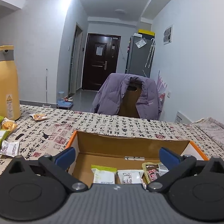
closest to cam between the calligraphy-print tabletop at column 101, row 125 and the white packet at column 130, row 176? The white packet
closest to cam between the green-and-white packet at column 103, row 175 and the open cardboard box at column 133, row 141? The green-and-white packet
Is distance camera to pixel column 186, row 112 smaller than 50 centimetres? No
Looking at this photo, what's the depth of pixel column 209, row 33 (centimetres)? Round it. 84 centimetres
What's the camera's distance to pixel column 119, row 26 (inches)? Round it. 152 inches
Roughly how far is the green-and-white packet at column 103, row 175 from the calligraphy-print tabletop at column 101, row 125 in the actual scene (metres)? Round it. 0.29 metres
